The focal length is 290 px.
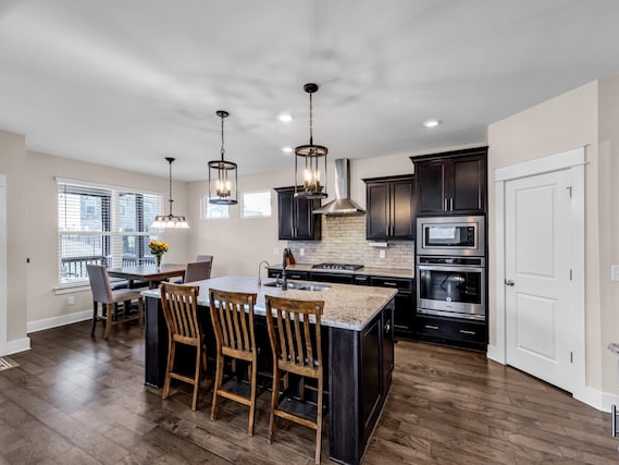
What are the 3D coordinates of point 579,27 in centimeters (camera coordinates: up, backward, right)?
(129, -182, 170)

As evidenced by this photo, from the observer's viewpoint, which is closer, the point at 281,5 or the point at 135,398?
the point at 281,5

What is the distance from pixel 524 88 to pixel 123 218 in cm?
647

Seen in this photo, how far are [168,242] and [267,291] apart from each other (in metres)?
4.47

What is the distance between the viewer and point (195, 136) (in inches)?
153

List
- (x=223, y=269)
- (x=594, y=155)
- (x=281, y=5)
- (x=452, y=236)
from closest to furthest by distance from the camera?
1. (x=281, y=5)
2. (x=594, y=155)
3. (x=452, y=236)
4. (x=223, y=269)

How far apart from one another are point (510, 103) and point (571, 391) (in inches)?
110

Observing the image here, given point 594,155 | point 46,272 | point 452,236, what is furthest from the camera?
point 46,272

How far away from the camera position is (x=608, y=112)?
2.40 m

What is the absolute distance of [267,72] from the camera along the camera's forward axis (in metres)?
2.35

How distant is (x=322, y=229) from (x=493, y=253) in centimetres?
274

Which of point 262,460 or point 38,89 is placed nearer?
point 262,460

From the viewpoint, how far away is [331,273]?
451 cm

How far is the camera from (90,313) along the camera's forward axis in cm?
525

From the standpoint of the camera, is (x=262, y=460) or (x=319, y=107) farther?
(x=319, y=107)

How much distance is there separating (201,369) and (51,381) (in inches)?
62.3

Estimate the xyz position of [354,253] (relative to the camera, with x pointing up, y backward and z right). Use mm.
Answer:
(-356, -5062, 778)

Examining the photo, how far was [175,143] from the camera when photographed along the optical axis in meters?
4.15

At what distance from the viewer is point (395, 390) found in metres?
2.78

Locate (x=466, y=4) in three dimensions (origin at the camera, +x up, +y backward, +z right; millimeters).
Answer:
(1276, -1631, 881)

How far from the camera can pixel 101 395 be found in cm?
272

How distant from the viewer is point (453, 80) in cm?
246

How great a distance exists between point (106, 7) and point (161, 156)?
132 inches
